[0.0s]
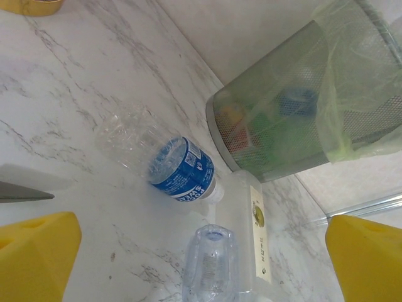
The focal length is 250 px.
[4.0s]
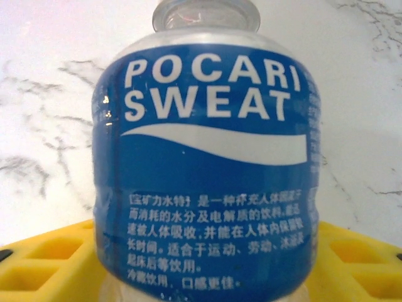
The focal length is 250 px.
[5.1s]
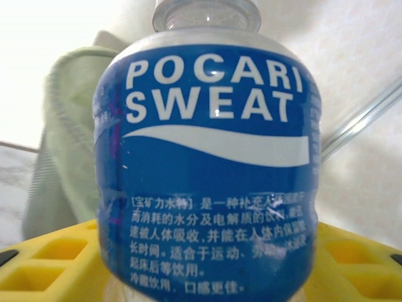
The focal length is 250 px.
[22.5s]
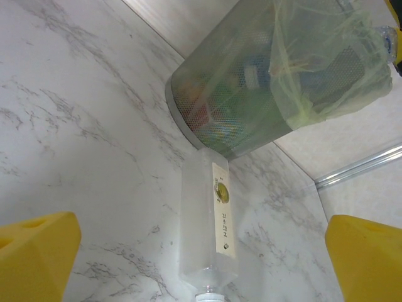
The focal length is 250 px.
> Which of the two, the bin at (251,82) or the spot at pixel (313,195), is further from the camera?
The spot at pixel (313,195)
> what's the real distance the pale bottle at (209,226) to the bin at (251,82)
Roughly 202 millimeters
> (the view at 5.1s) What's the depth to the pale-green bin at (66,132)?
Roughly 216 millimeters
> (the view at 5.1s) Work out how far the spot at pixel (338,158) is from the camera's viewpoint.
Roughly 738 millimeters
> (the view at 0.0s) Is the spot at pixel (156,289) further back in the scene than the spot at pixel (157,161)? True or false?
False
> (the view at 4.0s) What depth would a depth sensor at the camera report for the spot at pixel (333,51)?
Roughly 119 millimeters
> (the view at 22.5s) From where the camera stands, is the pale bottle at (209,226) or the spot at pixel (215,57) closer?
The pale bottle at (209,226)
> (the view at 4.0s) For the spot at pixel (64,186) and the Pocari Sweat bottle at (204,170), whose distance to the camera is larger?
The spot at pixel (64,186)
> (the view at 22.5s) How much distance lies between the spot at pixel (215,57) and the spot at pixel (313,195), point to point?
Roughly 639 millimeters
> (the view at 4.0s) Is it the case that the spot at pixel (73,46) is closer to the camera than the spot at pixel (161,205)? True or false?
False
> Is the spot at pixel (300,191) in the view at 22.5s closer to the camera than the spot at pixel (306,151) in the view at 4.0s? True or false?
False
